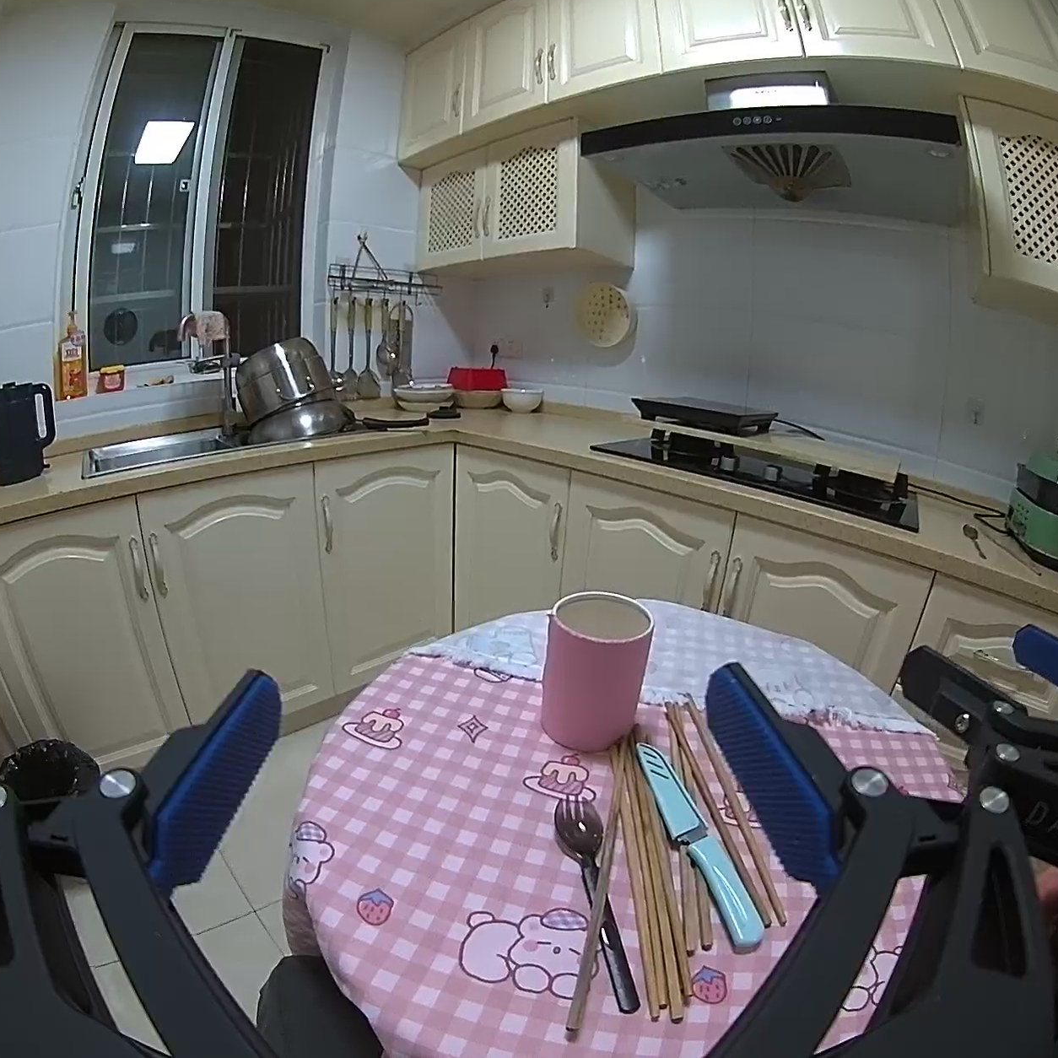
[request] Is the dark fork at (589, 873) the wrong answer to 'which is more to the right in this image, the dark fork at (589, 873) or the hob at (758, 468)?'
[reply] Yes.
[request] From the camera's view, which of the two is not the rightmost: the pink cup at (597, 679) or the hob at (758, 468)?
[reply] The pink cup.
